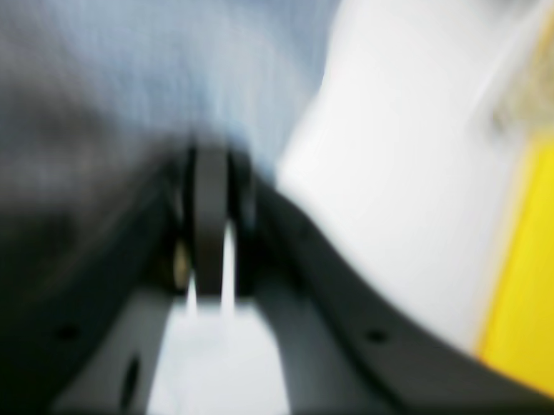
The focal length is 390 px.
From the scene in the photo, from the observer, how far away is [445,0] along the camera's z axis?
31.2 cm

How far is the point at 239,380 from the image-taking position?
0.265m

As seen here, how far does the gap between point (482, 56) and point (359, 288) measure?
34.3 centimetres

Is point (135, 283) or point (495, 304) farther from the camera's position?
point (495, 304)

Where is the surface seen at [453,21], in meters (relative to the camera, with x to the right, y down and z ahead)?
(0.135, -0.145, 0.321)

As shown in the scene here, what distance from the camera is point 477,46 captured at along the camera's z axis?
34.0cm

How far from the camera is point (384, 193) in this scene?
309 millimetres

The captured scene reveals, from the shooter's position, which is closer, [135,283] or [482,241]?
[135,283]

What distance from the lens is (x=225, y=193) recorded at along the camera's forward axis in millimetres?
96

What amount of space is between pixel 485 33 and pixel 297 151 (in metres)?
0.207

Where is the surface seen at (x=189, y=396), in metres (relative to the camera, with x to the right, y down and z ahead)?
(-0.056, 0.119, 0.246)

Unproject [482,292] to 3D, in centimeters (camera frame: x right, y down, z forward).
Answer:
(18.6, 7.7, 39.3)

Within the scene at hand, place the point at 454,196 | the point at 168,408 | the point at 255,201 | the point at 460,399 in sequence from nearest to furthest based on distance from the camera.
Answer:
the point at 460,399 → the point at 255,201 → the point at 168,408 → the point at 454,196

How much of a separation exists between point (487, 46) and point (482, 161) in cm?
9.4

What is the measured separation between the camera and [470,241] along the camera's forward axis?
0.372 m

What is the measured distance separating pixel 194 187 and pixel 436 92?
28.4cm

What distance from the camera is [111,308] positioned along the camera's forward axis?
59 mm

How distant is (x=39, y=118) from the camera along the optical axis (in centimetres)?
12.6

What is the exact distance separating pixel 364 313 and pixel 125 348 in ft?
0.130

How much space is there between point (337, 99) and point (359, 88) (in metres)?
0.022

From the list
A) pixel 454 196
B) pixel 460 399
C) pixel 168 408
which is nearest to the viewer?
pixel 460 399

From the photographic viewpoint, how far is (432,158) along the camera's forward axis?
333mm
